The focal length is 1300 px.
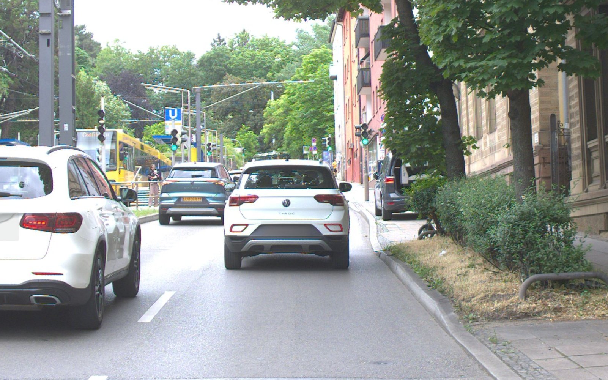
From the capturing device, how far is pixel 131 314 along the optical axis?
12.9 m

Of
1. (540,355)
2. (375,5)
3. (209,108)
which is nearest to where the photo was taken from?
(540,355)

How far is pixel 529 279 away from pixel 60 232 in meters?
5.09

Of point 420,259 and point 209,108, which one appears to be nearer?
point 420,259

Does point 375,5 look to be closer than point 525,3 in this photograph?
No

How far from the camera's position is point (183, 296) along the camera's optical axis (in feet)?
47.9

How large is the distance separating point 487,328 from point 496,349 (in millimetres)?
1004

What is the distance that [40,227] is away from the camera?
10.2 m

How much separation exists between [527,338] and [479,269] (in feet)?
14.9

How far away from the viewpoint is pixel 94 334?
1077cm

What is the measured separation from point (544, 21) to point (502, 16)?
1.39 ft

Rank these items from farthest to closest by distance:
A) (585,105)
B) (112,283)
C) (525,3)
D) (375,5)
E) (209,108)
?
(209,108) → (585,105) → (375,5) → (112,283) → (525,3)

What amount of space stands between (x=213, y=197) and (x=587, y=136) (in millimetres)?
10599

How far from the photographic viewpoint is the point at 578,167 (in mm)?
26402

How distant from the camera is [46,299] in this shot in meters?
10.1

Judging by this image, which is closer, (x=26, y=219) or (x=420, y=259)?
(x=26, y=219)

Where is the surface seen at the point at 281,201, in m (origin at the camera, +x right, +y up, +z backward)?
(-0.31, -0.15, -17.22)

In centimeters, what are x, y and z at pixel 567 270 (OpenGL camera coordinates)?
(240, -73, -1187)

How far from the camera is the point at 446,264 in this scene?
53.4ft

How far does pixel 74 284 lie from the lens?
406 inches

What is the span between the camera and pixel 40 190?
33.7ft

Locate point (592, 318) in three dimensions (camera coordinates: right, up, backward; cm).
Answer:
(253, -112, -1145)

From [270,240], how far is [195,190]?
46.5 feet
